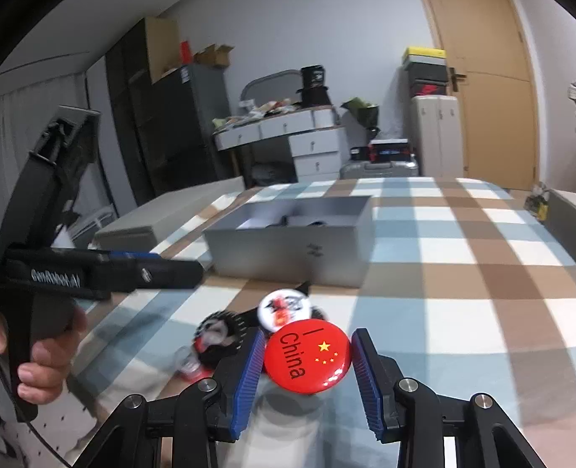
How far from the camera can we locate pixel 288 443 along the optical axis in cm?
11.3

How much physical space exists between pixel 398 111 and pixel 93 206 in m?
3.527

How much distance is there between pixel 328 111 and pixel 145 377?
1.812 m

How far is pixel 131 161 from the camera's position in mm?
2453

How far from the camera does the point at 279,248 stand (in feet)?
0.871

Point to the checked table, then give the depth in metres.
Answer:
(470, 312), 0.169 metres

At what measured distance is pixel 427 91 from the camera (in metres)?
1.350

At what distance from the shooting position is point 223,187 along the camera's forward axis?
0.718 metres

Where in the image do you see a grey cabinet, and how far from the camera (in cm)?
(159, 224), 52.7 cm

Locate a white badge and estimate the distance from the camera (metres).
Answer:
(281, 307), 0.211 metres

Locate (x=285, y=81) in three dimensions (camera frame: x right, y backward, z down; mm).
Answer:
(-43, -1951, -1313)

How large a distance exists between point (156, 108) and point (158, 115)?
3.05 inches

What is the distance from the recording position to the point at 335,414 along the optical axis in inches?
4.96

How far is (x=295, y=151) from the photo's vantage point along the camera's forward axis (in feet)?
5.892

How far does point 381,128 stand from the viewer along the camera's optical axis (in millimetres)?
1909

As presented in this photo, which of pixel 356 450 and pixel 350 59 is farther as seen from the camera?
pixel 350 59

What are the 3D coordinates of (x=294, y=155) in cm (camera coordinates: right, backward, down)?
(4.2, -181.2, -56.6)

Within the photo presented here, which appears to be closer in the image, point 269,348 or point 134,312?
point 269,348

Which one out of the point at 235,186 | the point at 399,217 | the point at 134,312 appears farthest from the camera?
the point at 235,186

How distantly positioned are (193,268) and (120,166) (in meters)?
3.176
